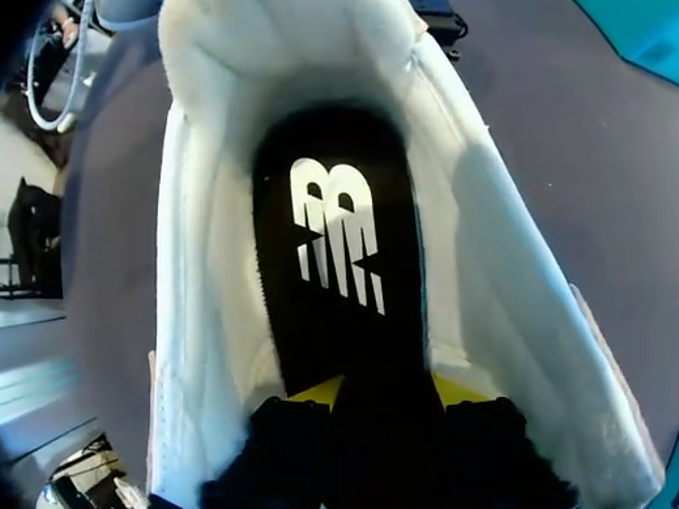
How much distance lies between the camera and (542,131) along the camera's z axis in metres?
0.119

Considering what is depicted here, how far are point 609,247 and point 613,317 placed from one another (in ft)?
0.150

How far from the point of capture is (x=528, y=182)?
0.393ft

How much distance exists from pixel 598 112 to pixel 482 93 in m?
0.100

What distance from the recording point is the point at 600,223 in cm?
10.9

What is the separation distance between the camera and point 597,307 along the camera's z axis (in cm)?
10.6

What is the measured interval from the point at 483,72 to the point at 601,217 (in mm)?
118

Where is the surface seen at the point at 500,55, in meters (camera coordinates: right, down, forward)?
(0.099, -0.140, 0.126)

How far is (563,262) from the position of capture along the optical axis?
11.3 cm

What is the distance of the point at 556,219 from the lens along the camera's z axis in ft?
0.379

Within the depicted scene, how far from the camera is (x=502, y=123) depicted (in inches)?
4.89

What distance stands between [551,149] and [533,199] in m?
0.039

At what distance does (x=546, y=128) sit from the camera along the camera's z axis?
119mm

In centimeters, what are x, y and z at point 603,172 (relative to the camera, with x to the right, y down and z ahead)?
(16.5, -5.9, 10.9)
